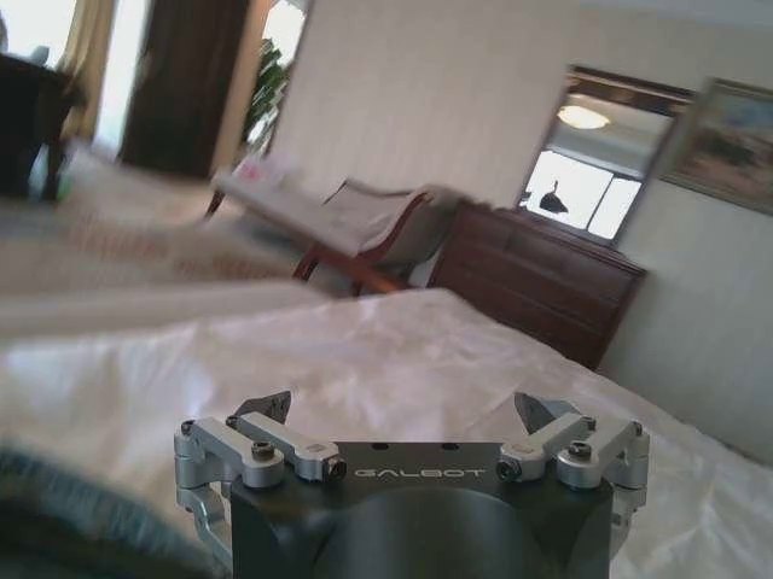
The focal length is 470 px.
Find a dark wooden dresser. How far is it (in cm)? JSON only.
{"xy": [546, 282], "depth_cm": 280.1}
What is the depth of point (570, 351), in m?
2.765
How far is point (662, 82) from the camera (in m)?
2.838
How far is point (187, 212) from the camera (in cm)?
370.3
